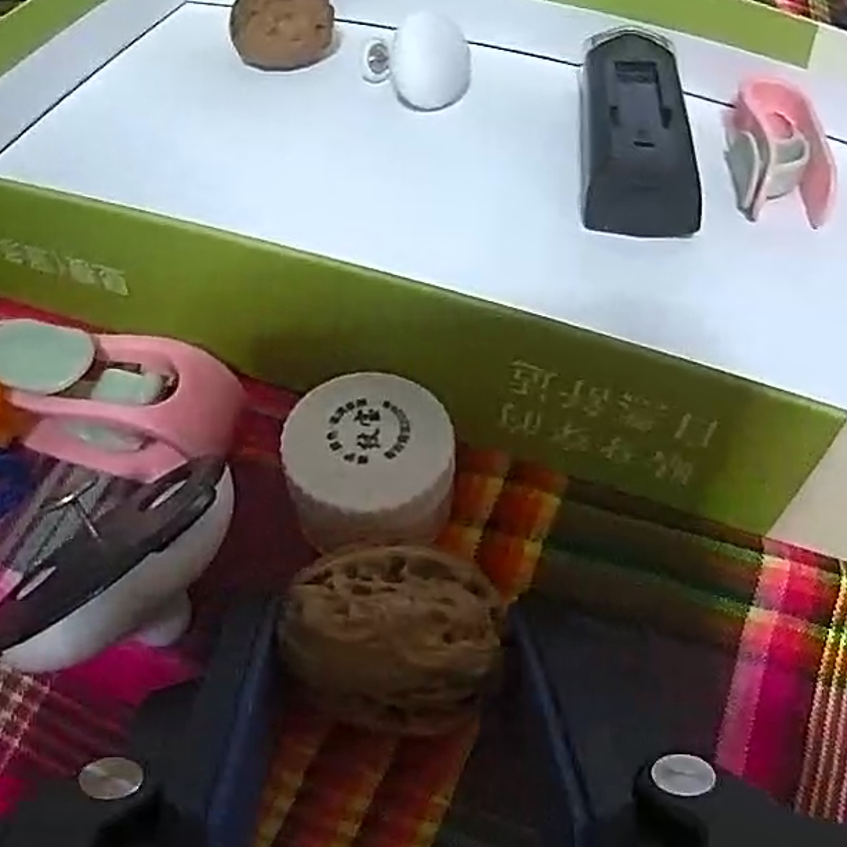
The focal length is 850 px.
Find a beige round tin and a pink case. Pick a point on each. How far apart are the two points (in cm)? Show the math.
Beige round tin: pixel (368, 451), depth ≈ 12.6 cm
Pink case: pixel (102, 388), depth ≈ 13.5 cm
Difference across the image ≈ 4.5 cm
Depth difference = 13.5 - 12.6 = 0.9 cm
Distance = sqrt(difference across the image^2 + depth difference^2) = sqrt(4.5^2 + 0.9^2) = 4.6 cm
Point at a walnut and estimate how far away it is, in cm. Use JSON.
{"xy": [285, 22], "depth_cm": 21.5}
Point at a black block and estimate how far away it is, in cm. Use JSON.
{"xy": [641, 129], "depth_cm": 17.8}
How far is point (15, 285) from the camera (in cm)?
16.5
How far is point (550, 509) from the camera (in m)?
0.138
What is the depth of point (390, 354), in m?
0.136
